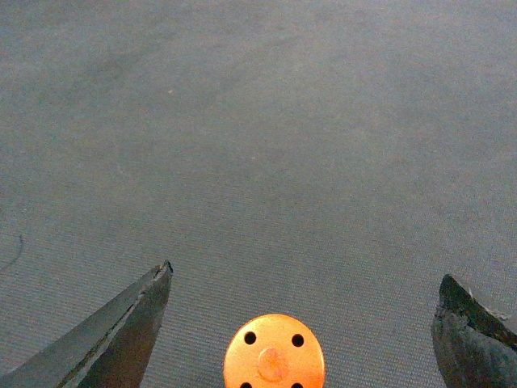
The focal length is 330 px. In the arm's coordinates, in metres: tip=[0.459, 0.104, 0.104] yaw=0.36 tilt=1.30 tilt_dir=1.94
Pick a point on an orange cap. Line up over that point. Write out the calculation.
Orange cap: at (273, 352)
Spot straight below the gripper: (290, 346)
Offset right in the image ≈ -0.007 m
Offset up in the image ≈ -0.003 m
Image right, in the arm's axes = (cos(yaw), sin(yaw)) = (cos(0.36), sin(0.36)) = (0.936, 0.352)
Image up, in the arm's axes = (-sin(yaw), cos(yaw)) = (-0.352, 0.936)
Move = offset right × image right + offset up × image up = -0.007 × (0.936, 0.352) + (-0.003) × (-0.352, 0.936) = (-0.005, -0.005) m
New position = tip + move = (0.459, 0.104) + (-0.005, -0.005) = (0.454, 0.099) m
Distance to move = √((-0.005)² + (-0.005)²) = 0.007 m
Lined up already (within 0.02 m)? 0.007 < 0.02, so yes
